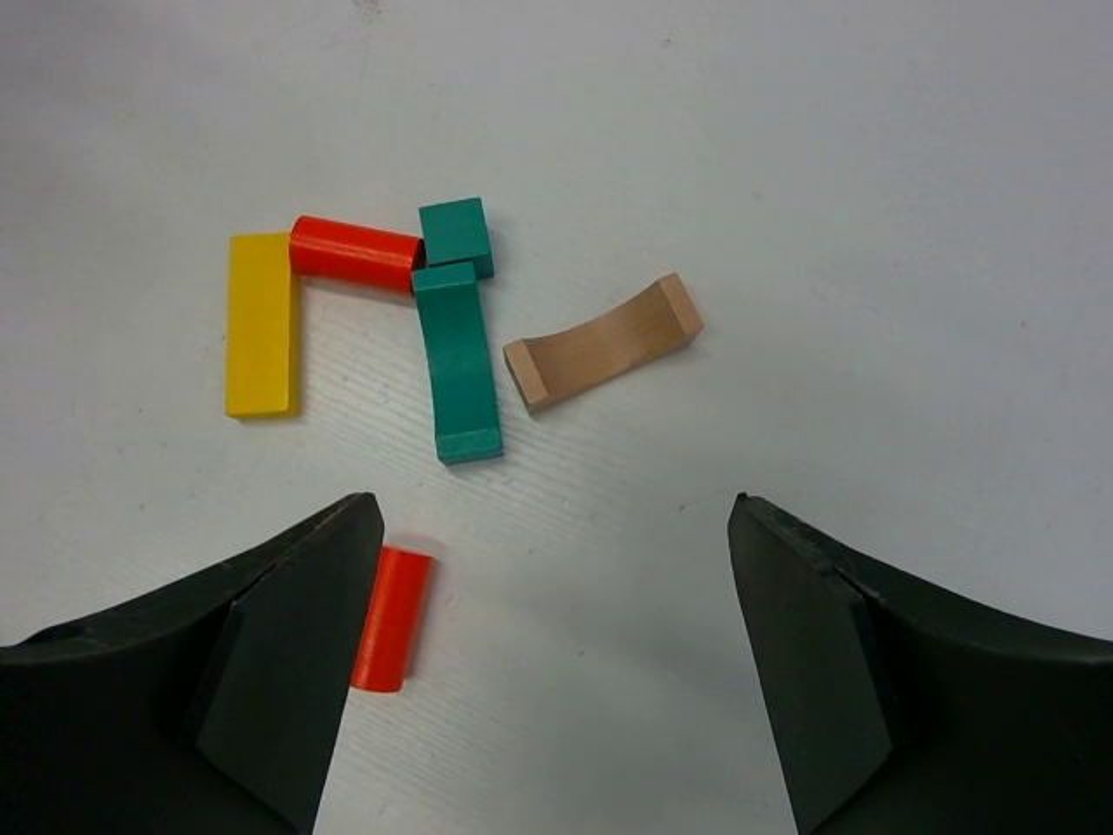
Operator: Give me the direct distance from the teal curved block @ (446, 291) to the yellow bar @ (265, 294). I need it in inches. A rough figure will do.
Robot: They're about 3 in apart.
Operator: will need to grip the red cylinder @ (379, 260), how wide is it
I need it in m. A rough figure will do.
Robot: 0.02 m, roughly.
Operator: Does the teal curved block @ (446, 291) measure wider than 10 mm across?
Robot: yes
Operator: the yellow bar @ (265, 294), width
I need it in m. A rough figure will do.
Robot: That'd be about 0.03 m.
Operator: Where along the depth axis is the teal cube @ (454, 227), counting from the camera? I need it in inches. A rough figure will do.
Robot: Roughly 11 in from the viewpoint.
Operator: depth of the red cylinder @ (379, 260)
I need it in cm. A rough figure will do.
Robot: That's 27 cm.
